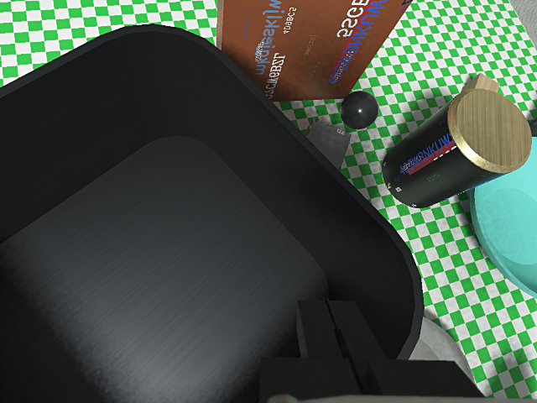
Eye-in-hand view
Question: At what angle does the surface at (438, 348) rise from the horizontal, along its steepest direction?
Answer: Approximately 25 deg.

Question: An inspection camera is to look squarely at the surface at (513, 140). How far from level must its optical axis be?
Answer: Approximately 90 deg.

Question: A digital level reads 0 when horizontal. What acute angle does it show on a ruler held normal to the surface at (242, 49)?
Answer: Approximately 0 deg.

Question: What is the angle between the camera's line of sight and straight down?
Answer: Approximately 20 deg.

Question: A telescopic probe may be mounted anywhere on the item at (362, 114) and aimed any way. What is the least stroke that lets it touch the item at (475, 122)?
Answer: Approximately 34 mm.

